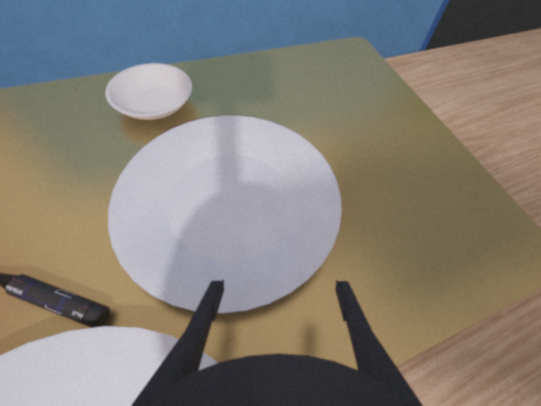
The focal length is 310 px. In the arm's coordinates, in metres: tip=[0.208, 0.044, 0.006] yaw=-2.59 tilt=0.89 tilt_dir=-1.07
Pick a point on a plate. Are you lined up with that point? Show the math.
Plate: at (224, 212)
Going straight down, the gripper lands at: (274, 308)
Offset right in the picture ~ -0.044 m
Offset up in the picture ~ 0.075 m
Picture right, in the arm's axes = (cos(yaw), sin(yaw)) = (cos(-2.59), sin(-2.59)) = (-0.852, -0.524)
Picture up, in the arm's axes = (-sin(yaw), cos(yaw)) = (0.524, -0.852)
Move = offset right * picture right + offset up * picture up = -0.044 * (-0.852, -0.524) + 0.075 * (0.524, -0.852) = (0.077, -0.041) m
Target = tip + move = (0.208, 0.044) + (0.077, -0.041) = (0.285, 0.003) m
Length of the move = sqrt(0.077**2 + (-0.041)**2) = 0.087 m
Lined up (within 0.02 m)? 0.087 >= 0.02, so no
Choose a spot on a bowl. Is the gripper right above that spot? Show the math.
Bowl: at (149, 91)
Going straight down, the gripper lands at: (274, 308)
Offset right in the picture ~ -0.141 m
Offset up in the picture ~ 0.219 m
Picture right, in the arm's axes = (cos(yaw), sin(yaw)) = (cos(-2.59), sin(-2.59)) = (-0.852, -0.524)
Picture up, in the arm's axes = (-sin(yaw), cos(yaw)) = (0.524, -0.852)
Move = offset right * picture right + offset up * picture up = -0.141 * (-0.852, -0.524) + 0.219 * (0.524, -0.852) = (0.235, -0.113) m
Target = tip + move = (0.208, 0.044) + (0.235, -0.113) = (0.443, -0.069) m
Length of the move = sqrt(0.235**2 + (-0.113)**2) = 0.261 m
Lined up (within 0.02 m)? 0.261 >= 0.02, so no
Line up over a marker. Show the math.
Marker: at (54, 298)
Going straight down, the gripper lands at: (274, 308)
Offset right in the picture ~ -0.143 m
Offset up in the picture ~ 0.000 m
Picture right, in the arm's axes = (cos(yaw), sin(yaw)) = (cos(-2.59), sin(-2.59)) = (-0.852, -0.524)
Picture up, in the arm's axes = (-sin(yaw), cos(yaw)) = (0.524, -0.852)
Move = offset right * picture right + offset up * picture up = -0.143 * (-0.852, -0.524) + 0.000 * (0.524, -0.852) = (0.122, 0.075) m
Target = tip + move = (0.208, 0.044) + (0.122, 0.075) = (0.330, 0.119) m
Length of the move = sqrt(0.122**2 + 0.075**2) = 0.143 m
Lined up before the move (within 0.02 m)? 0.143 >= 0.02, so no
